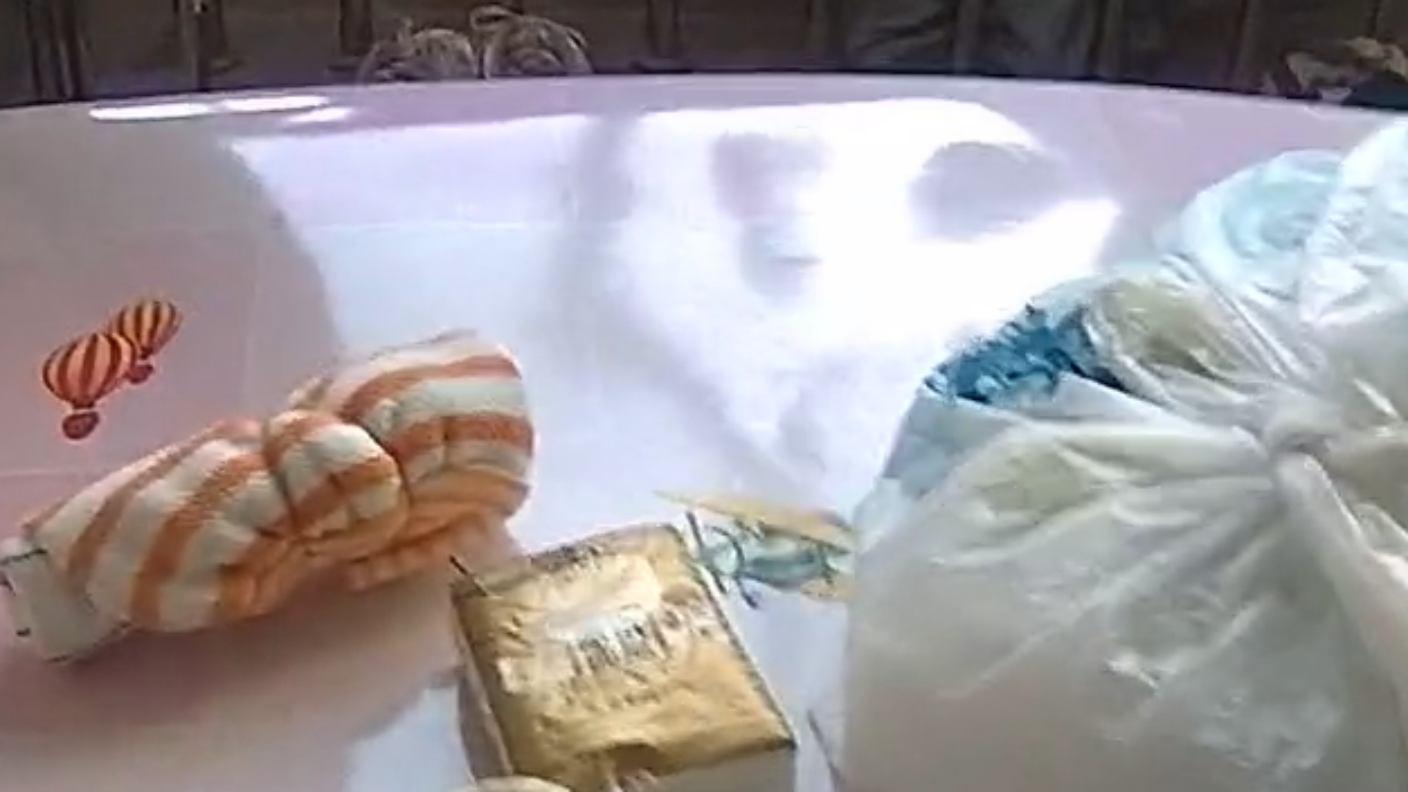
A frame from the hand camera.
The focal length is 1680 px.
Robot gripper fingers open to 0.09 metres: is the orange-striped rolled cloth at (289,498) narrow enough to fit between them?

yep

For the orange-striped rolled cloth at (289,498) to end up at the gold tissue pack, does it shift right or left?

right

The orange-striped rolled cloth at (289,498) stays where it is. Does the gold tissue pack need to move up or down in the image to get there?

up

